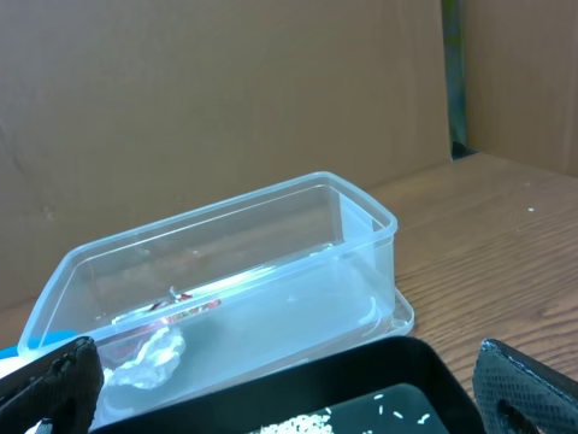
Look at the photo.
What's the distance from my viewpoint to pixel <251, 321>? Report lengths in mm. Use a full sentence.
Along the camera's viewing axis, pixel <251, 321> is 317 mm out.
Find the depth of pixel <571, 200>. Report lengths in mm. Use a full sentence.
The depth of pixel <571, 200> is 500 mm.
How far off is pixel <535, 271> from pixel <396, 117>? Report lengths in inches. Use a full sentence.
The 3D distance between pixel <396, 117> and pixel <535, 271> comes to 14.0 in.
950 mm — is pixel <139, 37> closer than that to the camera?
Yes
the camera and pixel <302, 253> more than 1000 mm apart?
No
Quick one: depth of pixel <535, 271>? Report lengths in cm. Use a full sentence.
From the viewpoint of this photo, pixel <535, 271> is 39.4 cm away.
